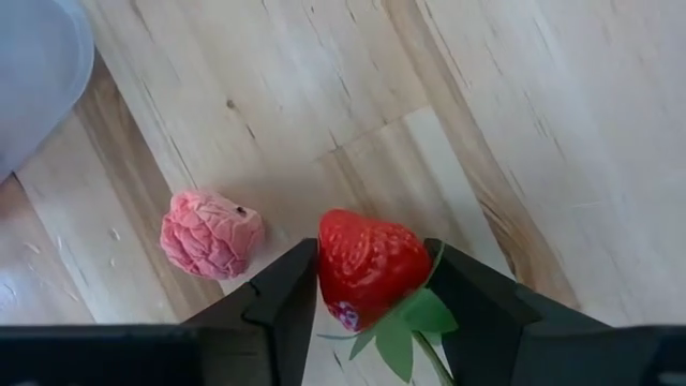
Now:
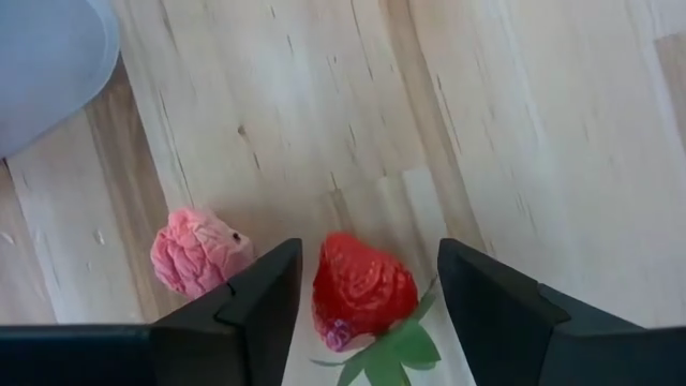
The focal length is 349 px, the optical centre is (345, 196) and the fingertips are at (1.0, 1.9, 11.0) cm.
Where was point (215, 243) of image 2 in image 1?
[219, 219]
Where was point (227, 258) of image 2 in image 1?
[233, 232]
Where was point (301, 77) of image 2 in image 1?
[281, 36]
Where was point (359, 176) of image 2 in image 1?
[359, 128]
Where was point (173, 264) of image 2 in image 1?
[181, 246]
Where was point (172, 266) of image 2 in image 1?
[181, 248]
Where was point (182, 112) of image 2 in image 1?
[168, 95]
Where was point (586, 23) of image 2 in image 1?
out of view
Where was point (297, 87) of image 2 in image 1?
[278, 48]
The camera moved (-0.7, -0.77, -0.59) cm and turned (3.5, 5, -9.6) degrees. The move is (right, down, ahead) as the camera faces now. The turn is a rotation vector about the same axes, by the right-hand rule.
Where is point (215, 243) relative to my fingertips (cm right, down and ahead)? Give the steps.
Same point in image 1: (219, 219)
Lens distortion: small
Without the rotation = (219, 219) rotated by (-3.5, -5, 9.6) degrees = (179, 217)
Parallax in x = 179 − 215 = -36 px
Pixels from centre = 179 − 345 = -166 px
Depth = (focal length × move right − pixels from centre × move ahead) ÷ parallax = (349 × (-0.7) − (-166) × (-0.59)) ÷ (-36) = (-244.3 − 97.94) ÷ (-36) = -342.24 ÷ (-36) = 9.5 cm
Right of the camera = (x − centre x) × depth ÷ focal length = (215 − 345) × 9.5 ÷ 349 = -3.5 cm
Down from the camera = (y − centre y) × depth ÷ focal length = (243 − 196) × 9.5 ÷ 349 = 1.3 cm
Offset = (right, down, depth) − fingertips = (-3.5, 1.3, 9.5) − (1.0, 1.9, 11.0) = (-4.5, -0.6, -1.5) cm
Between the fingers? maybe
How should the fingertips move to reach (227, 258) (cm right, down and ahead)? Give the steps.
Same point in image 1: (233, 232)
Lens distortion: small
Without the rotation = (233, 232) rotated by (-3.5, -5, 9.6) degrees = (191, 233)
Parallax in x = 191 − 227 = -36 px
Pixels from centre = 191 − 345 = -154 px
Depth = (focal length × move right − pixels from centre × move ahead) ÷ parallax = (349 × (-0.7) − (-154) × (-0.59)) ÷ (-36) = (-244.3 − 90.86) ÷ (-36) = -335.16 ÷ (-36) = 9.3 cm
Right of the camera = (x − centre x) × depth ÷ focal length = (227 − 345) × 9.3 ÷ 349 = -3.1 cm
Down from the camera = (y − centre y) × depth ÷ focal length = (258 − 196) × 9.3 ÷ 349 = 1.7 cm
Offset = (right, down, depth) − fingertips = (-3.1, 1.7, 9.3) − (1.0, 1.9, 11.0) = (-4.1, -0.2, -1.7) cm
Between the fingers? maybe
